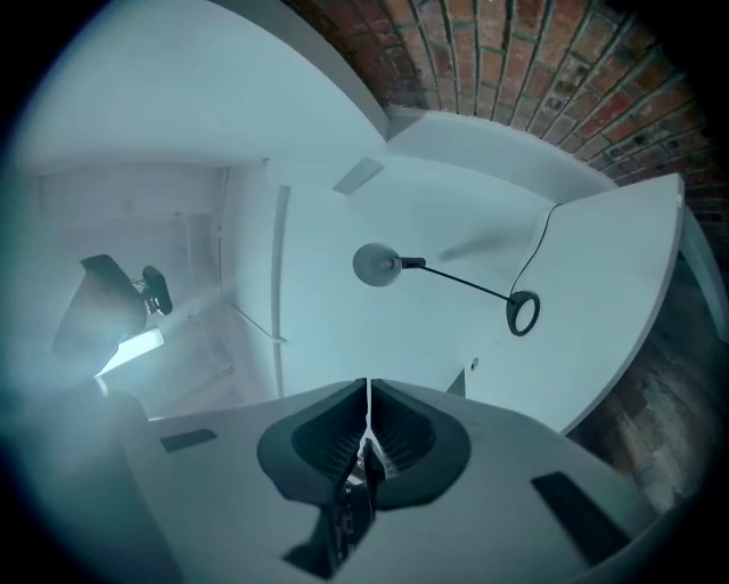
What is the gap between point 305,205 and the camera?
0.888 metres

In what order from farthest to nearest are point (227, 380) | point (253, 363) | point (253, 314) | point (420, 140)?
point (227, 380) > point (253, 363) > point (253, 314) > point (420, 140)

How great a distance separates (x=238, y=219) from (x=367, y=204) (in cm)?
114.2

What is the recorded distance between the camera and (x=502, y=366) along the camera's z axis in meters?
0.441

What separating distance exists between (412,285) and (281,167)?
907 mm

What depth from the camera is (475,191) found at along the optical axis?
21.19 inches

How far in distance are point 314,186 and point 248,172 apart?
0.822m

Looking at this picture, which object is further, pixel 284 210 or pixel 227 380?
pixel 227 380

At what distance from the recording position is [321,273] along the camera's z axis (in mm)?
967

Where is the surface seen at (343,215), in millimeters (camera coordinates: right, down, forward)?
(-144, -406, 806)

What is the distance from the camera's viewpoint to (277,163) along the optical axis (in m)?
0.719

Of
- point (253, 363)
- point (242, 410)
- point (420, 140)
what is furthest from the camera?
point (253, 363)

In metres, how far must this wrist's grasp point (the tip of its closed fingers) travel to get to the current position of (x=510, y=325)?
0.584

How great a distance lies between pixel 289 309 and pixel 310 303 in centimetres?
24.1

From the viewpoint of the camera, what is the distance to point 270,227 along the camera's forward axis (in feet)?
3.197

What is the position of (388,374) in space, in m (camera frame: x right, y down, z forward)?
(0.099, 0.464, 0.963)

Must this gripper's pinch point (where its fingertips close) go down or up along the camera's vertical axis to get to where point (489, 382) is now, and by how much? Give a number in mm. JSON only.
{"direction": "down", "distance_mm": 239}

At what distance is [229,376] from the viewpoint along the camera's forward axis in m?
2.226

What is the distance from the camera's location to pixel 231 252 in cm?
128.2

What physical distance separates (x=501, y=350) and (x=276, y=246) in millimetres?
1307

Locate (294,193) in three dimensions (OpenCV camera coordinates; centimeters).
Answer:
(-47.0, -62.2, 89.7)

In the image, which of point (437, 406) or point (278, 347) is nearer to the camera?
point (437, 406)

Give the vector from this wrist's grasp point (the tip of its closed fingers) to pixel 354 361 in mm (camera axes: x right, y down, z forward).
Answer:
(-104, 358, 944)

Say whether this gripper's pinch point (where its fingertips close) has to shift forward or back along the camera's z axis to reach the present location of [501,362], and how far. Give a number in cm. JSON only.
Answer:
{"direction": "forward", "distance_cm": 35.5}

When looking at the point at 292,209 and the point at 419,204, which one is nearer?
the point at 419,204

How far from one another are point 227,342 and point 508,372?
300.8 cm

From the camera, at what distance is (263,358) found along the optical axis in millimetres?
1560
